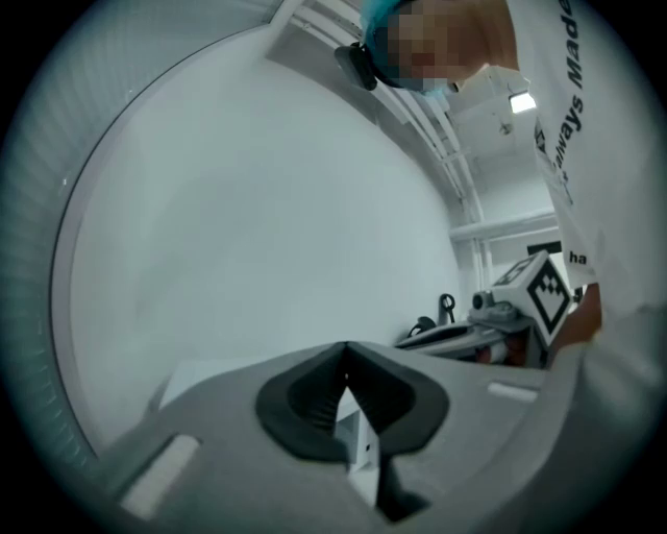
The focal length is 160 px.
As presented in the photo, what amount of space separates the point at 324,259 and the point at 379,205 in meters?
0.550

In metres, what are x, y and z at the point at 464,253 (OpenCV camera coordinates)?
(2.192, -0.228, 2.225)

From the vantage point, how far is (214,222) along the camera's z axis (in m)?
0.379

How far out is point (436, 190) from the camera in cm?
191.0

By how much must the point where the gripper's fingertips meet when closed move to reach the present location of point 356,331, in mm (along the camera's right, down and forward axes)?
(92, 241, 579)

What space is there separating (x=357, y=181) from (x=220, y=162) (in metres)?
0.664

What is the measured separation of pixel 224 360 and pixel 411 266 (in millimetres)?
1169

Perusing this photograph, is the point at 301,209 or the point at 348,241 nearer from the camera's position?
the point at 301,209

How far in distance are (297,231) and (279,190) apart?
165mm

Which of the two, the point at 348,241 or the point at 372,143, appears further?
the point at 372,143

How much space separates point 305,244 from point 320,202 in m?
0.202

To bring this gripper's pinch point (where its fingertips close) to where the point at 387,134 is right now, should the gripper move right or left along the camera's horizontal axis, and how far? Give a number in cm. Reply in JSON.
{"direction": "right", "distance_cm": 48.4}

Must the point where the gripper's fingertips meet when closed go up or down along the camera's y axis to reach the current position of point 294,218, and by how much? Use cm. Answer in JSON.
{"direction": "up", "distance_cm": 23.3}

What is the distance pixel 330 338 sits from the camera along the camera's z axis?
596 mm

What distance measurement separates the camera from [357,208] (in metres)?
0.778

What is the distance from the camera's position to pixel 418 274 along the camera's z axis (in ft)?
3.779

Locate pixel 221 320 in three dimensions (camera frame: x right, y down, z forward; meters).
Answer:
(-0.317, 0.149, 0.370)

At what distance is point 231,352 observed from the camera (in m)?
0.374

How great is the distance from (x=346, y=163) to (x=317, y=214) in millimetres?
409

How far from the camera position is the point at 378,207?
90.3 cm

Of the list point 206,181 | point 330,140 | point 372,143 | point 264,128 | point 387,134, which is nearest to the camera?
point 206,181

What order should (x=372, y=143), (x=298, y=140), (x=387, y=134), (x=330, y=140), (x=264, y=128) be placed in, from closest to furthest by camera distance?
(x=264, y=128), (x=298, y=140), (x=330, y=140), (x=372, y=143), (x=387, y=134)

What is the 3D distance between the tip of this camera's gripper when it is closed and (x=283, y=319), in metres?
0.436

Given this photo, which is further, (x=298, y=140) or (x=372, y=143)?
(x=372, y=143)

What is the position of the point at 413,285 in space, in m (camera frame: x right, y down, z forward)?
(0.573, 0.132, 1.080)

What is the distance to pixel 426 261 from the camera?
1.299 m

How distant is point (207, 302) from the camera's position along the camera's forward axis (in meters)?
0.353
